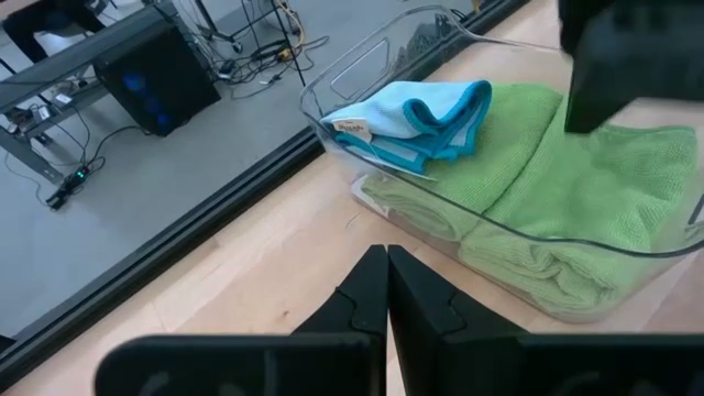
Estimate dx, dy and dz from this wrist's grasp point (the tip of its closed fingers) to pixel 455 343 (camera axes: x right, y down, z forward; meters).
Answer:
(0.005, 0.003, -0.055)

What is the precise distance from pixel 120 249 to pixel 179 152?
0.64 meters

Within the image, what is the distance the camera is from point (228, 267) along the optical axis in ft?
1.07

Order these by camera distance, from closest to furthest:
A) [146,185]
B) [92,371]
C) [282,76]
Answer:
[92,371] < [146,185] < [282,76]

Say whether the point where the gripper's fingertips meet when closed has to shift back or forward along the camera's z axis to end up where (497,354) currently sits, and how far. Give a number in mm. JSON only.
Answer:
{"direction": "back", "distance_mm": 68}

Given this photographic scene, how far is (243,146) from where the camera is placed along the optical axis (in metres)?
1.92

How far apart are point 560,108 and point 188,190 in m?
1.83

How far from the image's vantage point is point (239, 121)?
6.848 ft

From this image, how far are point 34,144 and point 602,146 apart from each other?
10.455 feet

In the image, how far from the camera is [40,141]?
2428 mm

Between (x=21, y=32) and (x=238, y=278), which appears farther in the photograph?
(x=21, y=32)

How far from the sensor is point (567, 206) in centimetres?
23.8

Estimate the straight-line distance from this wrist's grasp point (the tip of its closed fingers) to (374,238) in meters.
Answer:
0.20

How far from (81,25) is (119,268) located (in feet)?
8.27

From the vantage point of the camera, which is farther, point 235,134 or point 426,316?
point 235,134

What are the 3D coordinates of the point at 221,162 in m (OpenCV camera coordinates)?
(-0.707, -0.206, 1.885)

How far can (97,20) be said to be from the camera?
2.14 meters

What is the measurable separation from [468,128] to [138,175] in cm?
218.6

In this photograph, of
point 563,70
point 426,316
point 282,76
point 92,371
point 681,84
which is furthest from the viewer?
point 282,76

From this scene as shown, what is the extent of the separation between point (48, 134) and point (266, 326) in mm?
3117

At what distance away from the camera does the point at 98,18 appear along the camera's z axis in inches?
85.77

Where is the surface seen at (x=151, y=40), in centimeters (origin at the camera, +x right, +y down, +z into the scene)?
(-108.6, -85.9, 188.0)

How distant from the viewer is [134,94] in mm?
1962

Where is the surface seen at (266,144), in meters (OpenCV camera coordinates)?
(-0.466, -0.299, 1.884)

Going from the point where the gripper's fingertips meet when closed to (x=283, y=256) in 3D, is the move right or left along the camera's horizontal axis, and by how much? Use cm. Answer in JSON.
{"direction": "left", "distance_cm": 7.4}

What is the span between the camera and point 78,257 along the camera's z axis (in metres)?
1.69

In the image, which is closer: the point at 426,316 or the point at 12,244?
the point at 426,316
